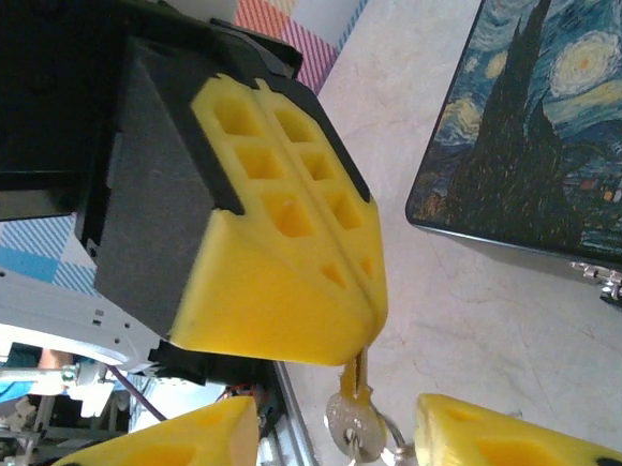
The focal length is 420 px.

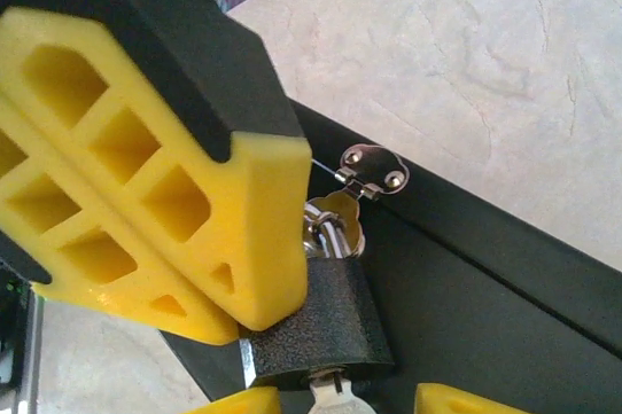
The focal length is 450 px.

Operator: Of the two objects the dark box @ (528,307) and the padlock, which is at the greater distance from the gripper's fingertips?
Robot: dark box
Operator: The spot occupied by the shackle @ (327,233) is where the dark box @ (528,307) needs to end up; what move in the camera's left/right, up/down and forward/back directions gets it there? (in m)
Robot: left 0.043, up 0.016, forward 0.018
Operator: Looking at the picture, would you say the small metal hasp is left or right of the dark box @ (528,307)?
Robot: left
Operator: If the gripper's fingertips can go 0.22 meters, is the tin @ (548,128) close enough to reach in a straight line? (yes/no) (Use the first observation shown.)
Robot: Yes.
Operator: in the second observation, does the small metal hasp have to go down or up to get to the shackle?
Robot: down
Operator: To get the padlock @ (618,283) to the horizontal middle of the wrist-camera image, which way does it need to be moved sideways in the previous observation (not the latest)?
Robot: left
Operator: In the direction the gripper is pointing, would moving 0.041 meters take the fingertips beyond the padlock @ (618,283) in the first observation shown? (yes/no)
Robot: No.
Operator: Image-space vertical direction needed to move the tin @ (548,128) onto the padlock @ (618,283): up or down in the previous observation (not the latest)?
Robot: down
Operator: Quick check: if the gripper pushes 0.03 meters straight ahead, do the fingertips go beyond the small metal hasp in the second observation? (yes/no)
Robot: No.
